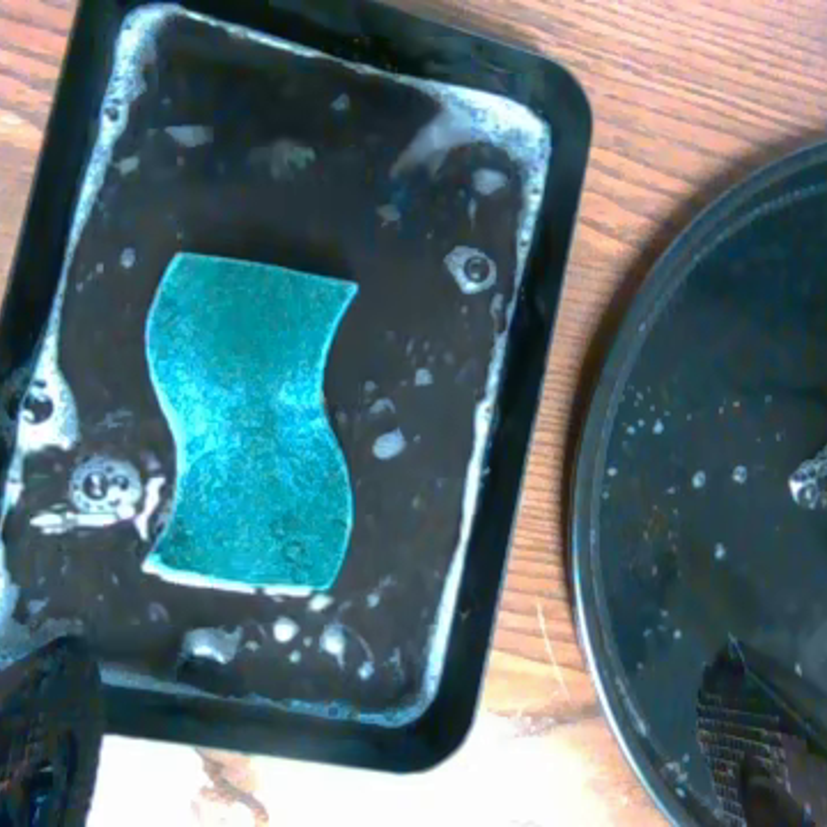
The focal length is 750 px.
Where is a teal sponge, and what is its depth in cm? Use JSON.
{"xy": [249, 426], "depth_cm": 28.5}
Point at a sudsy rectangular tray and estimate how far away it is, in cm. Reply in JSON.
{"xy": [42, 325], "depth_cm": 26.5}
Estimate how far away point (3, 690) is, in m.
0.07
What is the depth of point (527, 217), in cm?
31.4
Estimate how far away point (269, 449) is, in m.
0.29
